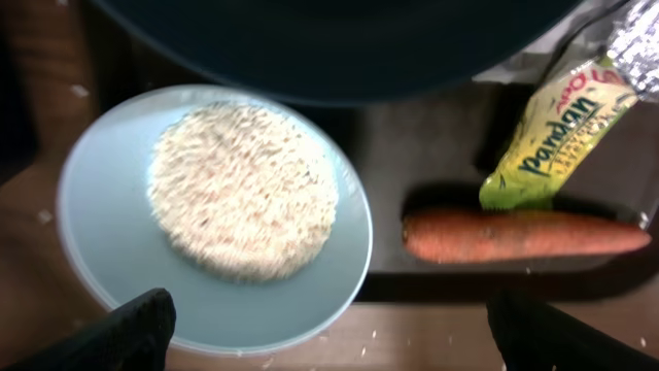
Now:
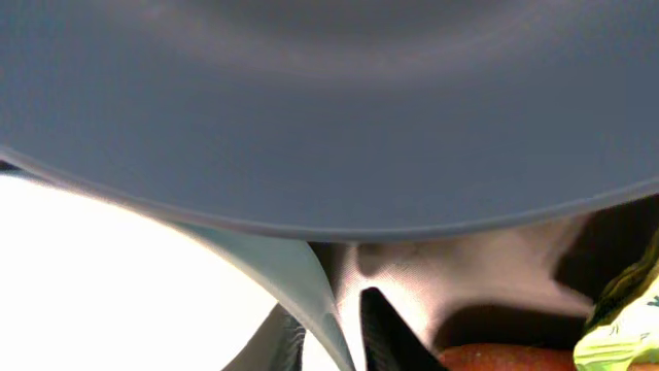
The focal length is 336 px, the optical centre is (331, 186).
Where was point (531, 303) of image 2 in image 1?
[472, 177]
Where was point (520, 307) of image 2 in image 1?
[465, 180]
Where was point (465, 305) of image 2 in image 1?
[432, 181]
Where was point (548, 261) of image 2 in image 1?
[479, 148]
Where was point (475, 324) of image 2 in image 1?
[439, 194]
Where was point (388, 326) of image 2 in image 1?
on the gripper
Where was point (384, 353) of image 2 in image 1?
on the gripper
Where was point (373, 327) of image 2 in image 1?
on the gripper
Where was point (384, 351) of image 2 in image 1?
on the gripper
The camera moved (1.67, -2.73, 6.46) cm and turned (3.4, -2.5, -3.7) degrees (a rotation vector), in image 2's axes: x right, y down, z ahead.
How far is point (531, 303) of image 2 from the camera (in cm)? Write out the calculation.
Same point in image 1: (472, 177)
Lens distortion: small
Corrected for the turn = (472, 177) rotated by (-3.4, 2.5, 3.7) degrees = (489, 207)
Shift in y = 207 − 303 = -96 px
Pixels from centre = 207 − 186 = 21 px
Depth = (focal length × move down − pixels from centre × move ahead) / shift = (336 × (-2.73) − 21 × 6.46) / (-96) = (-917.28 − 135.66) / (-96) = -1052.94 / (-96) = 11.0 cm
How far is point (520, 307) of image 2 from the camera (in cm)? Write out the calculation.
Same point in image 1: (465, 180)
Lens distortion: small
Corrected for the turn = (465, 180) rotated by (-3.4, 2.5, 3.7) degrees = (482, 209)
Shift in y = 209 − 307 = -98 px
Pixels from centre = 209 − 186 = 23 px
Depth = (focal length × move down − pixels from centre × move ahead) / shift = (336 × (-2.73) − 23 × 6.46) / (-98) = (-917.28 − 148.58) / (-98) = -1065.86 / (-98) = 10.9 cm
